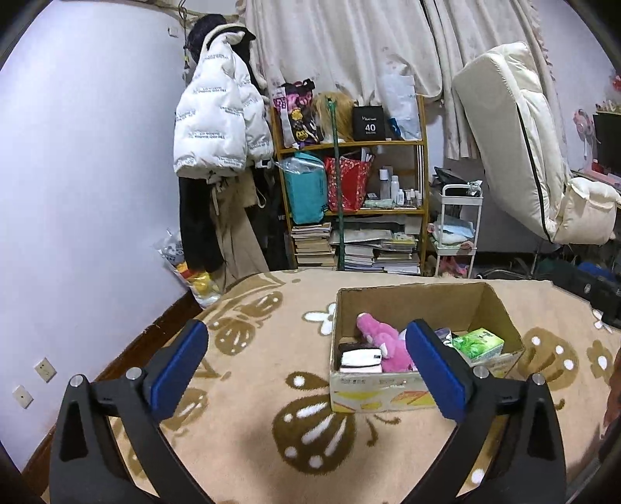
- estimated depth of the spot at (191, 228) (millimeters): 1001
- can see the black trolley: NO
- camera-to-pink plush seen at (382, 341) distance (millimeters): 276
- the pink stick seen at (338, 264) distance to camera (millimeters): pink stick not visible
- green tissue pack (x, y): (478, 343)
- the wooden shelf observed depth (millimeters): 1080
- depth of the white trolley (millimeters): 939
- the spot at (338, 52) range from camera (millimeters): 941
